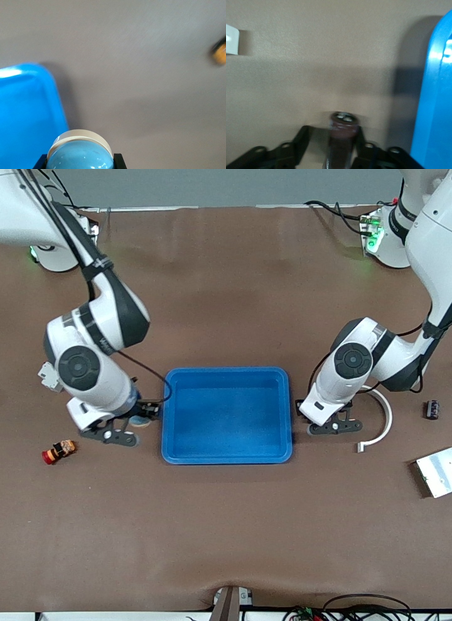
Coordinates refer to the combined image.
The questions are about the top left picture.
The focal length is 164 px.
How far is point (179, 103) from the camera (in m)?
0.261
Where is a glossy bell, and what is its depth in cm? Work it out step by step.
Position in the image: (80, 167)
Opposite edges: (46, 165), (114, 165)
Apparent size = 114 − 46 = 68 px
Physical size ≈ 5.3 cm
Depth = focal length × physical size ÷ apparent size = 164 × 5.3 ÷ 68 = 12.8 cm
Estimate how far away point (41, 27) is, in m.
0.240
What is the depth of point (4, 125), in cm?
27.1
